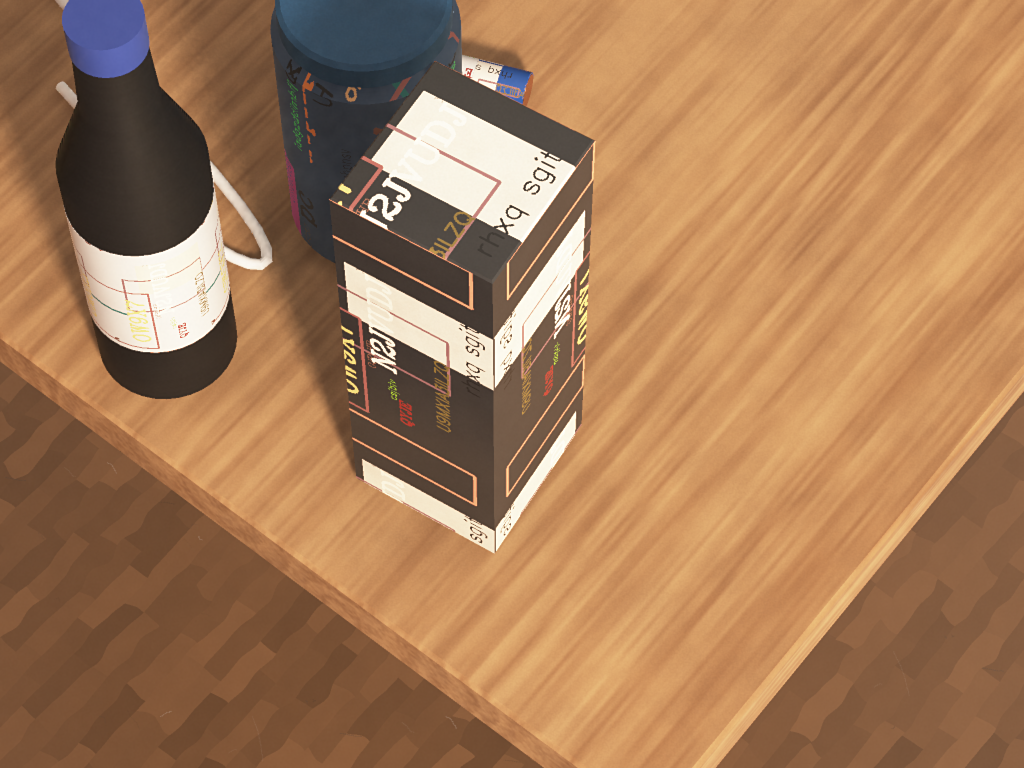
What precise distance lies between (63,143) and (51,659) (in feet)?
3.381

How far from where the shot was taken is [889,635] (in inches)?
82.44

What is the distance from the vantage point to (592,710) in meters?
1.156

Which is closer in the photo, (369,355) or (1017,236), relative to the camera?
(369,355)

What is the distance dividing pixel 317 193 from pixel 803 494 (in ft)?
0.792

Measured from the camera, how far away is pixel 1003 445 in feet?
7.127

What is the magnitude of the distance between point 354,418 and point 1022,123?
0.352 meters

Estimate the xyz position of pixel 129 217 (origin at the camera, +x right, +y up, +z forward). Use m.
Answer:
(-0.148, 0.064, 1.104)

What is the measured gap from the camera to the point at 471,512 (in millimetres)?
1170

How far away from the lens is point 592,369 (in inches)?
48.60

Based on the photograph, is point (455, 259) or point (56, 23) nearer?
point (455, 259)

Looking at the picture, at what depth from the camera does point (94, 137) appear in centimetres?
108.3

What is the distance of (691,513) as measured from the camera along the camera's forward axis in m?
1.200

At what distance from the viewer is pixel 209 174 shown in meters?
1.126

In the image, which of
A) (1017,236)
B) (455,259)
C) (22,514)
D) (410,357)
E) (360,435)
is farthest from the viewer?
(22,514)

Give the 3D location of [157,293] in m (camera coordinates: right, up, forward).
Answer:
(-0.143, 0.036, 1.152)

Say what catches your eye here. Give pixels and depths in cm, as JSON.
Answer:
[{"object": "bottle", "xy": [142, 211], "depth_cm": 110.3}]

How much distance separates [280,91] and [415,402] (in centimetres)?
15.1
